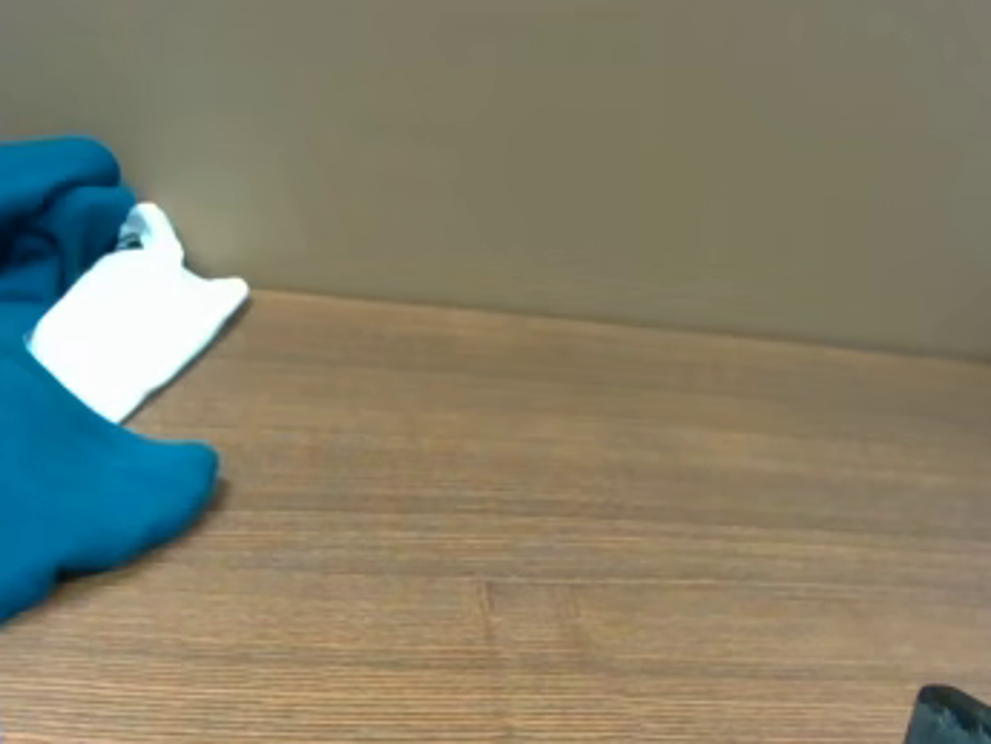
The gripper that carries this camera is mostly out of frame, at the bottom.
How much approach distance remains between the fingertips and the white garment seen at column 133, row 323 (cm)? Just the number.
38.5
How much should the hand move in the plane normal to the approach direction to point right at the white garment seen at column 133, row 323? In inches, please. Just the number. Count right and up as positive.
[-6.7, -4.2]
